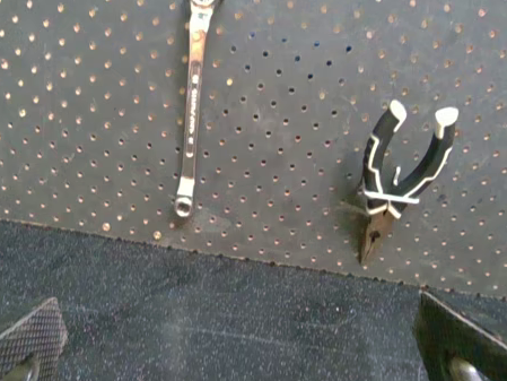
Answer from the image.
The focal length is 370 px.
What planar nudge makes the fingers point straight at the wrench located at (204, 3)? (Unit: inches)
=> Left: 1.3 inches; up: 2.8 inches
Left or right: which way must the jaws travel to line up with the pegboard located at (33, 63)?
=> Left
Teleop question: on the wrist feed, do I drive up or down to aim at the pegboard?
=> Up
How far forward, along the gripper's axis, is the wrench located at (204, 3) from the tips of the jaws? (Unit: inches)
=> 9.0 inches
